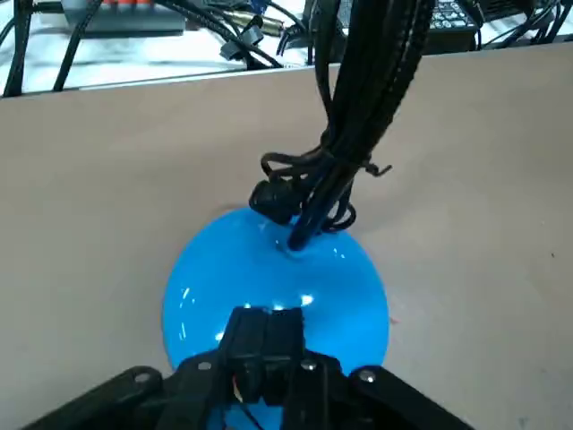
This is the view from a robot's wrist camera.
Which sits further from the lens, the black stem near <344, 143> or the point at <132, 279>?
The point at <132, 279>.
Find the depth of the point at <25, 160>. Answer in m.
0.223 m.
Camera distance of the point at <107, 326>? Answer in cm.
19.2 cm.
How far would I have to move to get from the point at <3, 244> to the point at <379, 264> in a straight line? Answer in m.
0.236 m.
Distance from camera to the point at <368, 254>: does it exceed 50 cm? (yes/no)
No.
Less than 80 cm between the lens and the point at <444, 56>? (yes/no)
Yes.
